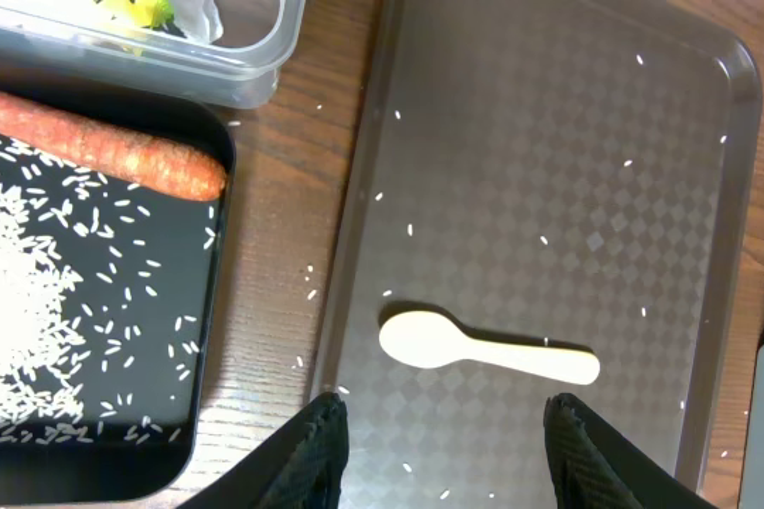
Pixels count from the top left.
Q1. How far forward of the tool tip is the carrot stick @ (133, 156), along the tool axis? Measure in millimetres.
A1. It's 144 millimetres.

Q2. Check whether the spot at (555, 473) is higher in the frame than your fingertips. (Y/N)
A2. N.

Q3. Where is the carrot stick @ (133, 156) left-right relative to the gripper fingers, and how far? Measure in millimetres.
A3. Probably 147 millimetres to the left.

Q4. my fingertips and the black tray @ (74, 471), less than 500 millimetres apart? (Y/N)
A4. Y

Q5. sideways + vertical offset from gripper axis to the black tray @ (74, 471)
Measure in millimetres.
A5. Shift 180 millimetres to the left and 121 millimetres down.

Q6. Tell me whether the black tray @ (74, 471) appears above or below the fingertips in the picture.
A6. In the picture, the black tray @ (74, 471) is below the fingertips.

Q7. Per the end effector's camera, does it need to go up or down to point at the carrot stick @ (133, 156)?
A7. Direction: up.

